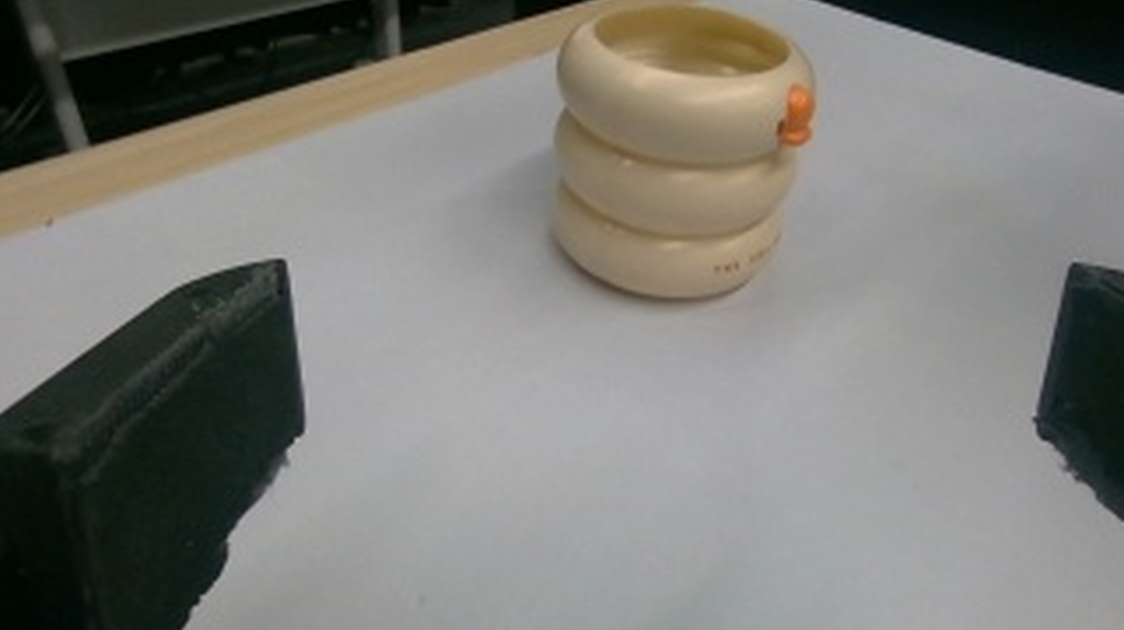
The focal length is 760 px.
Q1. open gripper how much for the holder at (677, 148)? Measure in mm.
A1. 96

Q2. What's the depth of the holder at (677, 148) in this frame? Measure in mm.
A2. 274

